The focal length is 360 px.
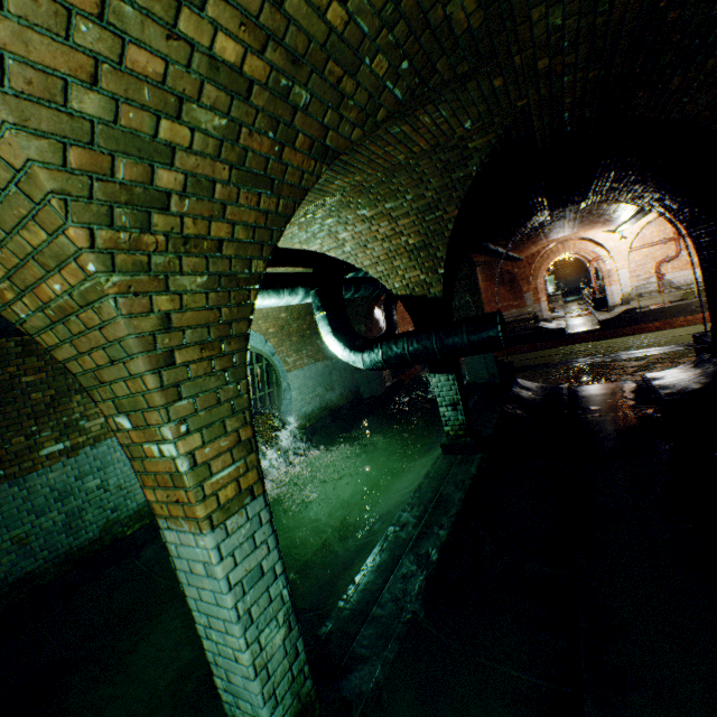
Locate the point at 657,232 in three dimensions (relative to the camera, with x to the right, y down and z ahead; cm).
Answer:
(1629, -688, 1956)

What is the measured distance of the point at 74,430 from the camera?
18.4 feet

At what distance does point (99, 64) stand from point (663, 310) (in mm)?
23791

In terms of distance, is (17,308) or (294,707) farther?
(294,707)

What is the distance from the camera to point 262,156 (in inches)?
75.2

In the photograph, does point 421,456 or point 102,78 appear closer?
point 102,78

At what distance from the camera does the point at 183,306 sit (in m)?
1.84

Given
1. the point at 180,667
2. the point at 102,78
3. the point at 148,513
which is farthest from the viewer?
the point at 148,513

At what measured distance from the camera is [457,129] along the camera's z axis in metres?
3.68

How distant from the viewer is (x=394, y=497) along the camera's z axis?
5977 millimetres

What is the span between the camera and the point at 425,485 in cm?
562

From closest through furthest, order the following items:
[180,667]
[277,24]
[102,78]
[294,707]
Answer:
1. [102,78]
2. [277,24]
3. [294,707]
4. [180,667]

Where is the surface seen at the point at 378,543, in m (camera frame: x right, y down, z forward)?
(0.24, 2.31, 4.46)

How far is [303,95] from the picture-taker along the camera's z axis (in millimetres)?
1880

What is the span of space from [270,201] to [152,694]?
16.3 feet

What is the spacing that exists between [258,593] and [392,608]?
1.83 metres

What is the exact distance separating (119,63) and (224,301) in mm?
1081

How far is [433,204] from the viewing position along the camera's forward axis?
4.87 meters

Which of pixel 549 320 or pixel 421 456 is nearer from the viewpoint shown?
pixel 421 456

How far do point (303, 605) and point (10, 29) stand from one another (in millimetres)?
4955

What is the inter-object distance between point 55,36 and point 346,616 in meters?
4.28

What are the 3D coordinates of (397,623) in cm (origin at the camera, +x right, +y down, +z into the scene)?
(35, 240, 324)

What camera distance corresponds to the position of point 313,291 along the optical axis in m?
6.82
